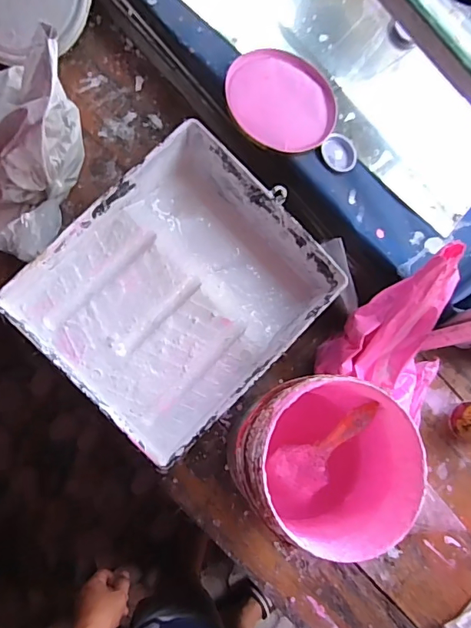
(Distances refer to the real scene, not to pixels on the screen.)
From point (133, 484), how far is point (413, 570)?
832mm

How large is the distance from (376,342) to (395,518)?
218 mm

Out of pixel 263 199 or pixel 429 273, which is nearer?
pixel 429 273

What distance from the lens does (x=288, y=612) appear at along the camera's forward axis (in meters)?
0.580

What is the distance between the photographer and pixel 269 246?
0.669m

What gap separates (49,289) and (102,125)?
0.809 ft

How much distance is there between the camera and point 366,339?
59.1 centimetres

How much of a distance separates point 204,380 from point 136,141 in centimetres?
34.6

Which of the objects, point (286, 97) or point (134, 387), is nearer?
point (134, 387)

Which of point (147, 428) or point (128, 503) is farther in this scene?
point (128, 503)

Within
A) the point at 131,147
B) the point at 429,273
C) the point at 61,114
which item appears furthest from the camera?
the point at 131,147

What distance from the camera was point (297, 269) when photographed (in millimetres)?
656

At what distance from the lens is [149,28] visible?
0.650 meters

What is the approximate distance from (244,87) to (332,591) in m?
0.679

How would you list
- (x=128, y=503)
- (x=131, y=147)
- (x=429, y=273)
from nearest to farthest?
(x=429, y=273) → (x=131, y=147) → (x=128, y=503)

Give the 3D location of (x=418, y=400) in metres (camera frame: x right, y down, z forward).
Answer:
(0.258, 0.126, 0.658)

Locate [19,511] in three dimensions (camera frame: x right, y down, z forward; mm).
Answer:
(-609, 557, 1191)

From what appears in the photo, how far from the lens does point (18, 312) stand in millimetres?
552

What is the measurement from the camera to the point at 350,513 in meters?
0.537

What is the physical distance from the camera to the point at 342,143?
669mm

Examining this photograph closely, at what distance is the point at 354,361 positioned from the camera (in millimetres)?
601

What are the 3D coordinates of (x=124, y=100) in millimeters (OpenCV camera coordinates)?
(-156, -289, 677)

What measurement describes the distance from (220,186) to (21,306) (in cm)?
30.9
